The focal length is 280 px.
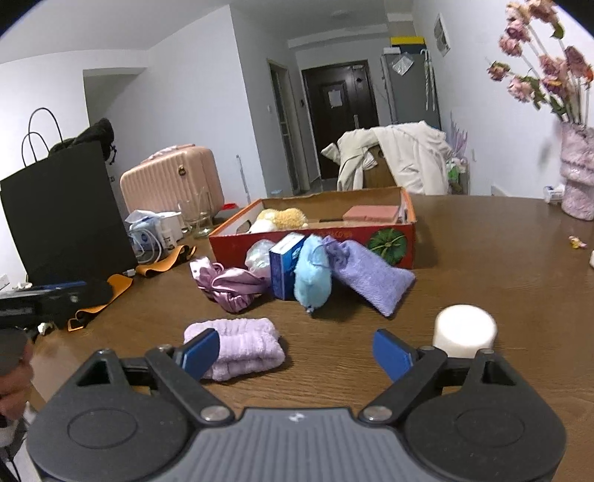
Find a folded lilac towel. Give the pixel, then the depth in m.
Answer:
(241, 346), 0.256 m

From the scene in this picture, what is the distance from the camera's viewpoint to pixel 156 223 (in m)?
0.647

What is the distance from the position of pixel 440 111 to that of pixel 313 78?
2.641 meters

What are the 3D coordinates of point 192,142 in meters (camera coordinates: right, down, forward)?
(-1.267, -1.501, 2.900)

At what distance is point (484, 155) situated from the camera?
4.364 feet

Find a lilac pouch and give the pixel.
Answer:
(371, 276)

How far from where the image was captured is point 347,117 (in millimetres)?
4202

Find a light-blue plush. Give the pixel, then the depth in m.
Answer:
(314,276), 0.290 m

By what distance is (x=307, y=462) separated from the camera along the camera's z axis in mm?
42

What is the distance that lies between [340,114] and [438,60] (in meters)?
2.589

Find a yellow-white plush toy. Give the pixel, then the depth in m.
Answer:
(281, 218), 0.538 m

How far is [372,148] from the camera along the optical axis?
1154 millimetres

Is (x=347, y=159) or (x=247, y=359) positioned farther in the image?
(x=347, y=159)

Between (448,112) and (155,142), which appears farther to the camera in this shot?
(155,142)

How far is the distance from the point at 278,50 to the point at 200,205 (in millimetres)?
3972

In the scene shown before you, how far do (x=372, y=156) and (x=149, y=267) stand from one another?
1.044 m

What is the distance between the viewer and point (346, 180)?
3.954ft

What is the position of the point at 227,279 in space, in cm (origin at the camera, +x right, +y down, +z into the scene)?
(-9.3, 1.5, 35.7)

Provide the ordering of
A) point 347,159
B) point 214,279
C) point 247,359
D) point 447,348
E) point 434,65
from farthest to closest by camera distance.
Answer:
point 434,65
point 347,159
point 214,279
point 247,359
point 447,348

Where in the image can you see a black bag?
(62, 211)

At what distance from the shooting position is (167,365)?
79mm

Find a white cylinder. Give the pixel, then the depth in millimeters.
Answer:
(463,329), 214 millimeters

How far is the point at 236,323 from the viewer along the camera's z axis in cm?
28.2
